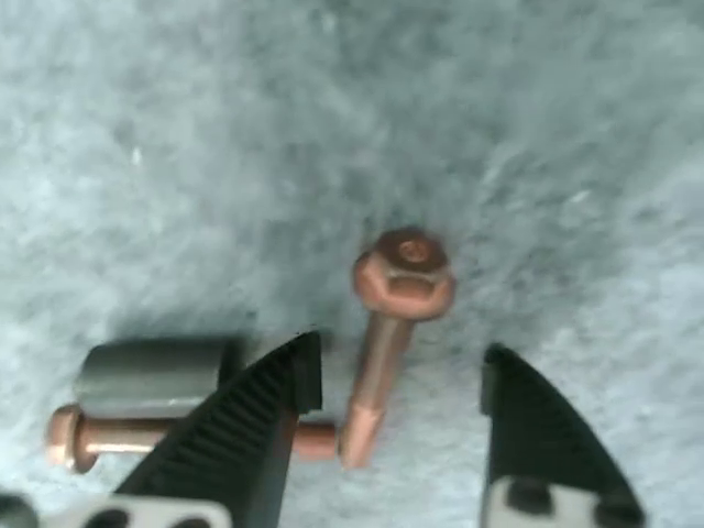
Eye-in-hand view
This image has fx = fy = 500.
depth of the bolt at pixel (405,276):
9.3 cm
the grey sleeve at pixel (154,373) range from camera:
11.3 cm
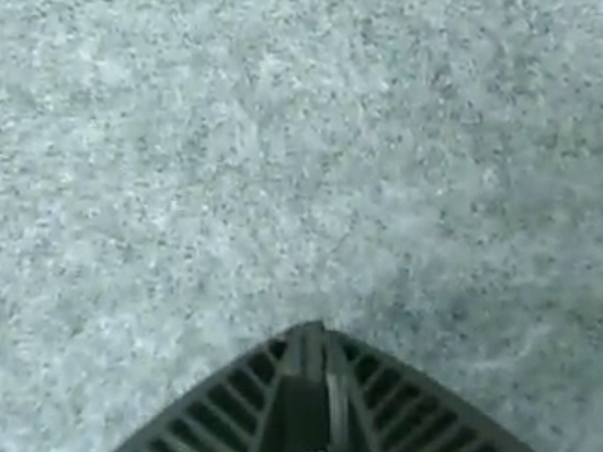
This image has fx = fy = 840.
depth of the point at (99,214):
17.1 cm
the point at (242,309) range from camera:
16.5 cm
